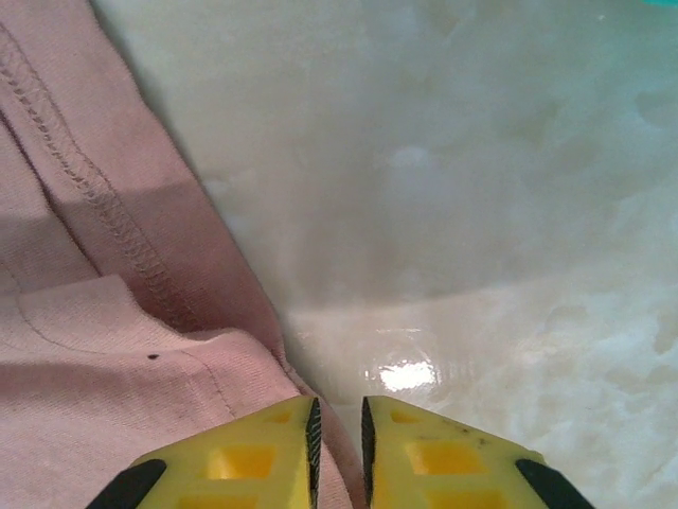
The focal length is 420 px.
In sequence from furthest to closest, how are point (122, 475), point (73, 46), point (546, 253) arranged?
point (546, 253)
point (73, 46)
point (122, 475)

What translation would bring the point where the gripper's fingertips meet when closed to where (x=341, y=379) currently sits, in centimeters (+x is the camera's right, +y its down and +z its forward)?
(0.0, 0.0, 2.9)

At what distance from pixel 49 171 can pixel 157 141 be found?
27 mm

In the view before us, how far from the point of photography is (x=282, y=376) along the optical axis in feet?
0.363

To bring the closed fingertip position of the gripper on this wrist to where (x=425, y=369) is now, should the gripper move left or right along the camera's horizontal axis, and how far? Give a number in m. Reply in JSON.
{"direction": "right", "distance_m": 0.025}

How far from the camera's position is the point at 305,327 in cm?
11.6

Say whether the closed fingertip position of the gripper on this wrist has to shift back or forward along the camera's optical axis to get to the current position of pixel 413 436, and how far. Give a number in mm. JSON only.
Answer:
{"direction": "back", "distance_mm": 22}

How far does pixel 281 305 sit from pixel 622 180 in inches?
3.81

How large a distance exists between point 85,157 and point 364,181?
6.7 centimetres

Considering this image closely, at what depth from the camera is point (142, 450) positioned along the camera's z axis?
0.377 feet

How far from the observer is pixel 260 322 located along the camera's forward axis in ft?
0.373

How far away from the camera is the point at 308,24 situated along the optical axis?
0.094 meters

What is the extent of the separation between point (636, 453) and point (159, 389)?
151mm

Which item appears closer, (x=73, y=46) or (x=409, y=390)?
(x=73, y=46)

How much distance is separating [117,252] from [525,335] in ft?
0.374

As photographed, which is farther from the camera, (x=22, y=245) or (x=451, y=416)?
(x=451, y=416)

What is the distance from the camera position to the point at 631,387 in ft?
0.422

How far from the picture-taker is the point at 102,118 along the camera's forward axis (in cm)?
9.7

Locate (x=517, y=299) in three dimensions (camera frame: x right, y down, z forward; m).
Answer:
(0.050, 0.011, 0.118)

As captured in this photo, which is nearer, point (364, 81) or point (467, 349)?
point (364, 81)

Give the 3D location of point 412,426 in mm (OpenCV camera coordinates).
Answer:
(13, 30, 75)

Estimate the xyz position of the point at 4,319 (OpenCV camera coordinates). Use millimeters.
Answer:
(-74, 13, 92)

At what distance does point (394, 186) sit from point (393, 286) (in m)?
0.027

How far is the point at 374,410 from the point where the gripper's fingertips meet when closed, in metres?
0.015

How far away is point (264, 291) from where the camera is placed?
11.3cm

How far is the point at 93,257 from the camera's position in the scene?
0.341 ft

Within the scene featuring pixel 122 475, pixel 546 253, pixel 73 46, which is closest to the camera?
pixel 122 475
